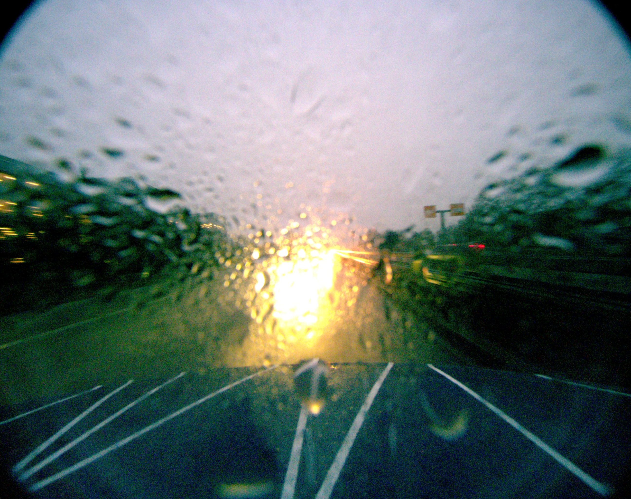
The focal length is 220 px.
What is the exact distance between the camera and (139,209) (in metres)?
28.5

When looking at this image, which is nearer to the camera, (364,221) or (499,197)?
(364,221)

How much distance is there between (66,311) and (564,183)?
46.2 meters

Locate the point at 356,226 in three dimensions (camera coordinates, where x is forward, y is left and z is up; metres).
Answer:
(24.44, -4.43, 2.77)

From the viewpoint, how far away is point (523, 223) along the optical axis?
106ft

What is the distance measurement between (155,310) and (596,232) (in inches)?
1509

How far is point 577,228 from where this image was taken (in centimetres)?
2495

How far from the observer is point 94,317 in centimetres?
628

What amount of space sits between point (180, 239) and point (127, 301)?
36896 millimetres

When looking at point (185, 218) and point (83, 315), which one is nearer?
point (83, 315)

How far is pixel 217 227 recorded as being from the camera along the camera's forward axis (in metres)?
52.7

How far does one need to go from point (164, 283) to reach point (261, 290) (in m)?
7.73

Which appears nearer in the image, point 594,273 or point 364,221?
point 594,273

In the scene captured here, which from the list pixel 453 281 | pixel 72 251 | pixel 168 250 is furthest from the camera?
pixel 168 250

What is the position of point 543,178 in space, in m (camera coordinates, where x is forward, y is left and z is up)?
(29.07, -29.82, 9.55)

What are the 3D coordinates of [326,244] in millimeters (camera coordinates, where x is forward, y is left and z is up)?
(24943, -1078, 839)

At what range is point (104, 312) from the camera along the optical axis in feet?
22.7

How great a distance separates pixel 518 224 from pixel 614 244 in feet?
39.8

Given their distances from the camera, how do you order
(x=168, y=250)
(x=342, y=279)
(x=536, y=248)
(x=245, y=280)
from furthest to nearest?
(x=168, y=250)
(x=536, y=248)
(x=245, y=280)
(x=342, y=279)

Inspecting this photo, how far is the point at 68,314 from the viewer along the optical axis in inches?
271

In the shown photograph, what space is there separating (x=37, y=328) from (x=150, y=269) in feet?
96.7

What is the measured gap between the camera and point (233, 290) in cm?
1004

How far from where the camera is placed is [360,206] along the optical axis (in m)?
24.0
